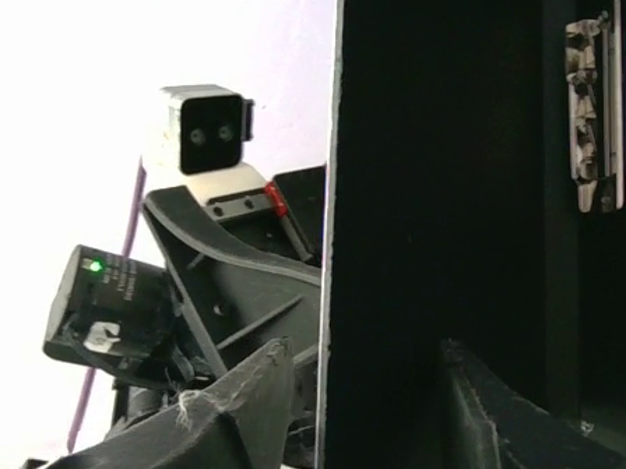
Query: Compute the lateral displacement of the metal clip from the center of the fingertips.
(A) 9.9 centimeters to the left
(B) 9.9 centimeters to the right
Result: B
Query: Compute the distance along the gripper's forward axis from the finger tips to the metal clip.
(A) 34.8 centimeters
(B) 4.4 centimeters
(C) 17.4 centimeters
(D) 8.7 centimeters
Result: C
